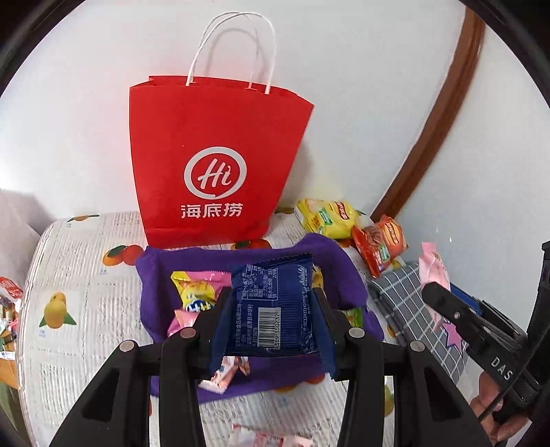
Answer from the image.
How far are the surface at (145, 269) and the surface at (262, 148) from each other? 24.1cm
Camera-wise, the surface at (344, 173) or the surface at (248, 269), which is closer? The surface at (248, 269)
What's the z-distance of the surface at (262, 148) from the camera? 25.6cm
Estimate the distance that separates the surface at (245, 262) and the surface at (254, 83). 29.7cm
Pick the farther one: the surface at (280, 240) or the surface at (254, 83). The surface at (280, 240)
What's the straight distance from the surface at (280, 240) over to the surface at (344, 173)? 25.4cm
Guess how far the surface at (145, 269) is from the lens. 27.4cm
